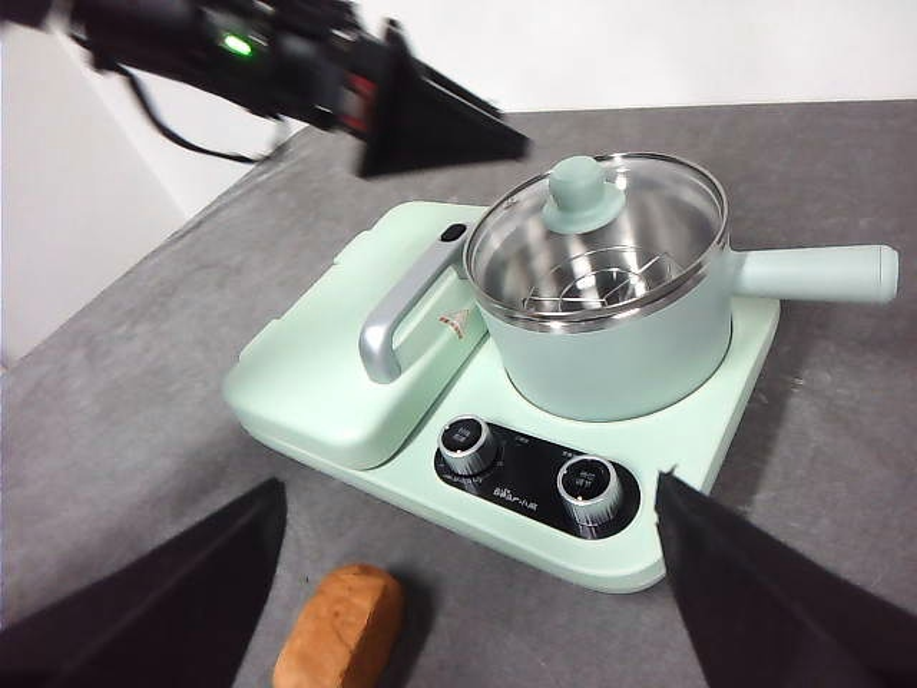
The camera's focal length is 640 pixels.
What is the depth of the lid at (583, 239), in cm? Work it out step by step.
True size ≈ 15.4 cm
Edges: (467, 268), (726, 205)
Size in the image = √((726 - 467)² + (268 - 205)²) = 267 px
Distance from the camera = focal length · true size / size in the image = 640 · 15.4 / 267 = 36.9 cm
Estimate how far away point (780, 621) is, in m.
0.081
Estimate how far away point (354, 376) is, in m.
0.448
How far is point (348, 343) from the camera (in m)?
0.477
